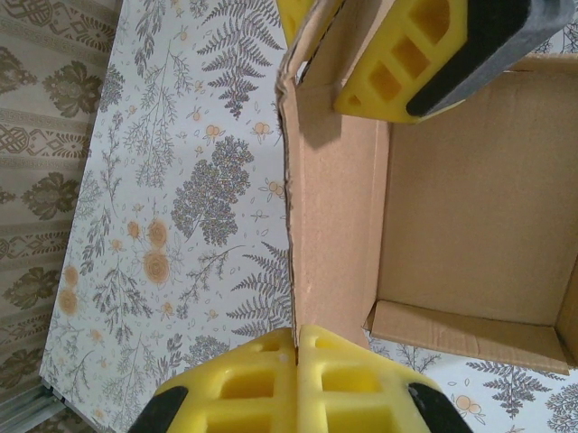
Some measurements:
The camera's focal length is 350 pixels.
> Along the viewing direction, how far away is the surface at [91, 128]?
46.8 cm
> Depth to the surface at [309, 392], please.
6.1 cm
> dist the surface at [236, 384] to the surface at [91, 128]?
49.6 cm
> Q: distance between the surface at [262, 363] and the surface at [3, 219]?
48.8 cm
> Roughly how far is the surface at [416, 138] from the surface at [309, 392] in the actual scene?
23.1 cm
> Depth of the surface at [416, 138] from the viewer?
25.6 cm
